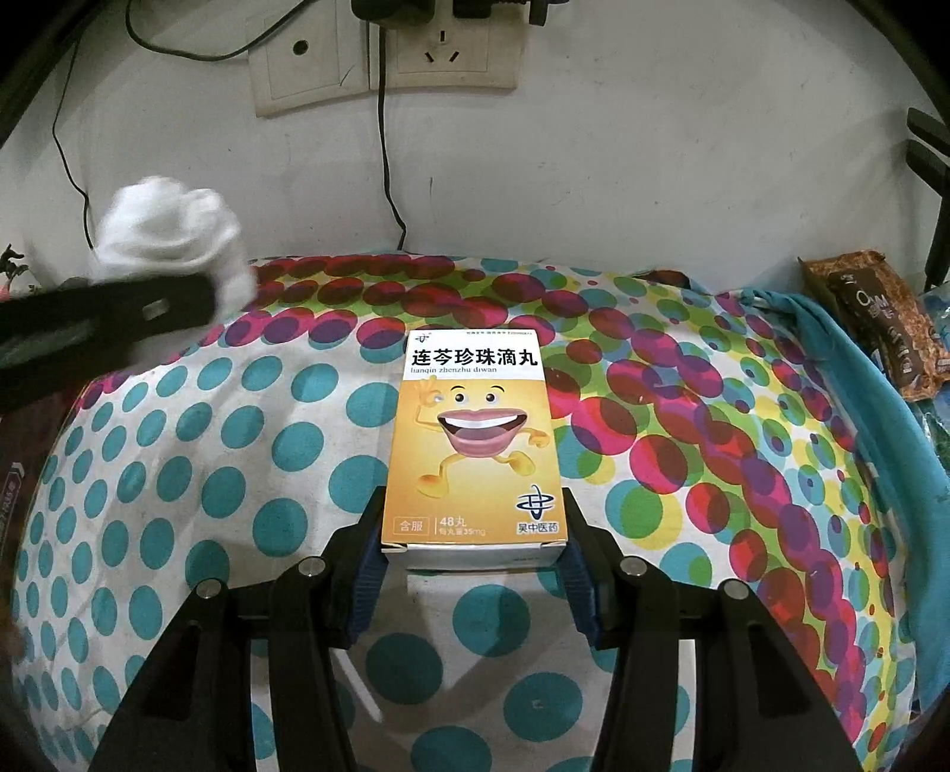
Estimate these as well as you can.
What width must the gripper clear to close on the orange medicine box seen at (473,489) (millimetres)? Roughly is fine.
That'd be about 50 millimetres.

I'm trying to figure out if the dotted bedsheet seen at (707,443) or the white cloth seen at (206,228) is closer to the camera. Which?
It's the white cloth.

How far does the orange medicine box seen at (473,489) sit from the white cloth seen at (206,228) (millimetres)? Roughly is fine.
Close to 119 millimetres.

